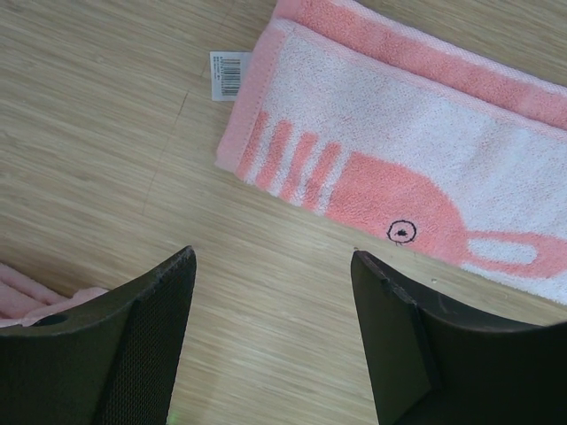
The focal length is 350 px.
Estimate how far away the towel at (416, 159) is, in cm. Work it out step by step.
Real span ≈ 12.8 cm
Edge pixels: (386, 238), (459, 49)
Span in the image = √((459 − 386)² + (238 − 49)²) = 203 px
Distance = focal length × real span / span in the image = 350 × 12.8 / 203 = 22.1 cm
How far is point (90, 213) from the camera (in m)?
0.278
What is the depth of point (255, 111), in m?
0.231
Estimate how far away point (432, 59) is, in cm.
21.0
